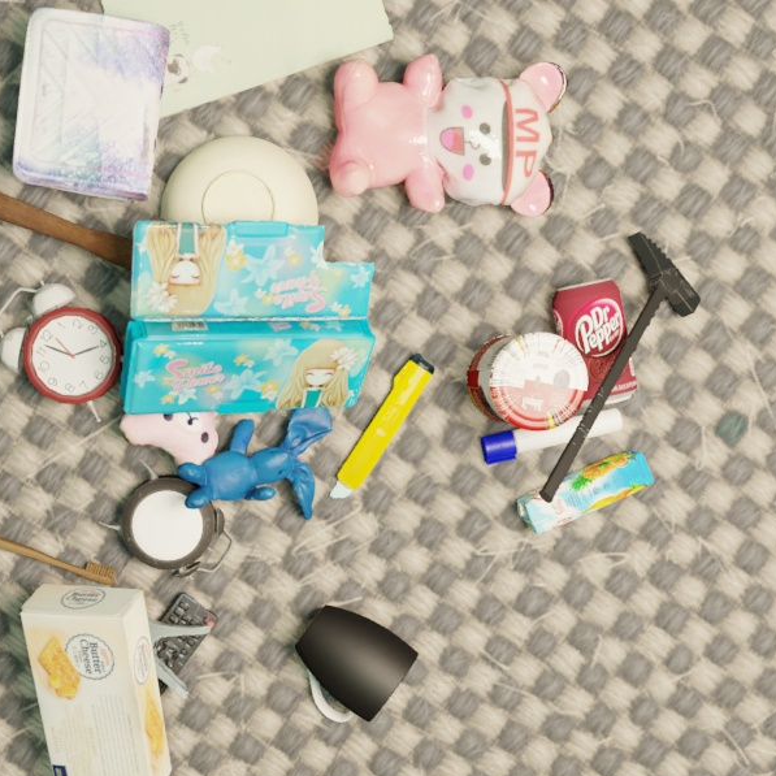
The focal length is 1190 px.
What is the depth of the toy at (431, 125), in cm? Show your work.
Opposite edges: (336, 135), (553, 135)
Physical size parallel to the image plane ≈ 20.0 cm
Size in pixels = 553 − 336 = 217 px
Distance from the camera = focal length × physical size / size in pixels = 1190 × 20.0 / 217 = 109.7 cm
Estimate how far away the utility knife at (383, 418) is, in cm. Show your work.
Opposite edges: (422, 357), (337, 499)
Physical size parallel to the image plane ≈ 16.1 cm
Size in pixels = √((422 − 337)² + (499 − 357)²) = 165 px
Distance from the camera = focal length × physical size / size in pixels = 1190 × 16.1 / 165 = 116.1 cm
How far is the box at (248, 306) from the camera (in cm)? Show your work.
Opposite edges: (124, 337), (375, 337)
Physical size parallel to the image plane ≈ 22.5 cm
Size in pixels = 375 − 124 = 251 px
Distance from the camera = focal length × physical size / size in pixels = 1190 × 22.5 / 251 = 106.7 cm
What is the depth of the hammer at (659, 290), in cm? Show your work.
Opposite edges: (643, 233), (548, 502)
Physical size parallel to the image plane ≈ 25.2 cm
Size in pixels = √((643 − 548)² + (502 − 233)²) = 285 px
Distance from the camera = focal length × physical size / size in pixels = 1190 × 25.2 / 285 = 105.2 cm
